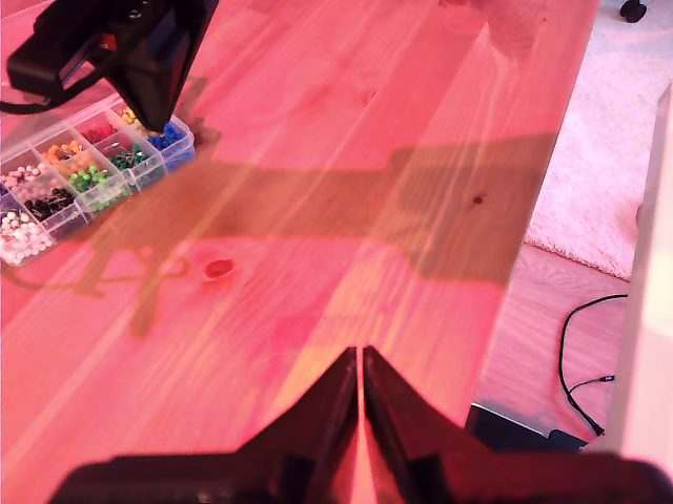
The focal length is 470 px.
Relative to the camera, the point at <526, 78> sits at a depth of 37.4 cm.
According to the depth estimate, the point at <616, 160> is 137.9 cm from the camera.
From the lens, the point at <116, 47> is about 20.3 cm away.
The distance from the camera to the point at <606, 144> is 141.2 cm.
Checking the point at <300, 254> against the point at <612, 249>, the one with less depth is the point at <300, 254>.
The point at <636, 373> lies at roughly 23.6 cm from the camera.
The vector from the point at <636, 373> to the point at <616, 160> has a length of 135.5 cm.
